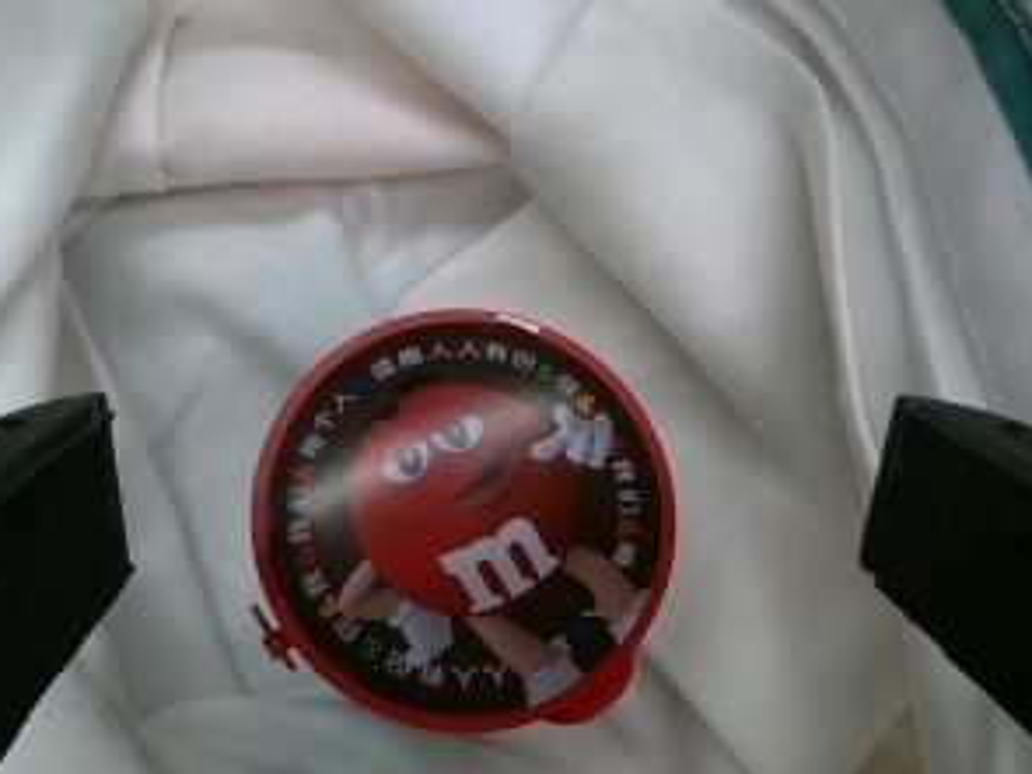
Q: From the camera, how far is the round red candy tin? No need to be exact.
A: 113 mm
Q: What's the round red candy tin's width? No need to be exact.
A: 63 mm
